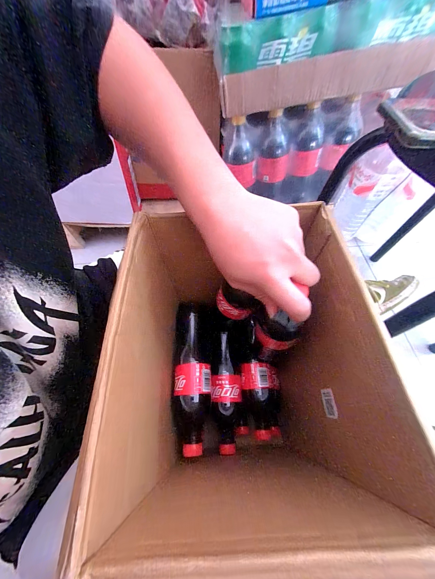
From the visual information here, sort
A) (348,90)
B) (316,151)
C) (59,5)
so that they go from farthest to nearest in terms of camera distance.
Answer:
(316,151) → (348,90) → (59,5)

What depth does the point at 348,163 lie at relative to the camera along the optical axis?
1.164 feet

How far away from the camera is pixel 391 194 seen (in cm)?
53.5

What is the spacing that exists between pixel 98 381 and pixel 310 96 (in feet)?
1.88

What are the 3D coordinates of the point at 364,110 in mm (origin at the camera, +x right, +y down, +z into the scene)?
(300, -368, 425)

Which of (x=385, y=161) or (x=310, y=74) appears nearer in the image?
(x=310, y=74)

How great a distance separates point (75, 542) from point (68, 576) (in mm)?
11

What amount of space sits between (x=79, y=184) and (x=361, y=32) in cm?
61.1

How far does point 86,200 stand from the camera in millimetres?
546

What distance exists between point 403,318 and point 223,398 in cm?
30.0

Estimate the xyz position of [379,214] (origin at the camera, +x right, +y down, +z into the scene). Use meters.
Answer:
(0.466, -0.216, 0.596)

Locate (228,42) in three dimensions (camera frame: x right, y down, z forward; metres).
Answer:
(0.018, -0.406, 0.341)

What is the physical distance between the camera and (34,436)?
8.37 inches

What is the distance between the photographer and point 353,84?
15.23 inches

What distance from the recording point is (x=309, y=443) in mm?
326

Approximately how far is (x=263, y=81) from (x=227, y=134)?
0.407 feet

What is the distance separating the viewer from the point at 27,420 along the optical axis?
203 millimetres

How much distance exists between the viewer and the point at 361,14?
0.31 meters

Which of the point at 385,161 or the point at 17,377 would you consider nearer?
the point at 17,377

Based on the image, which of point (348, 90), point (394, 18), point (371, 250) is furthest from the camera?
point (371, 250)

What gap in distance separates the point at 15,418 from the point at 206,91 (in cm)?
59.7

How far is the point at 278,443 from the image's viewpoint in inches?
13.38
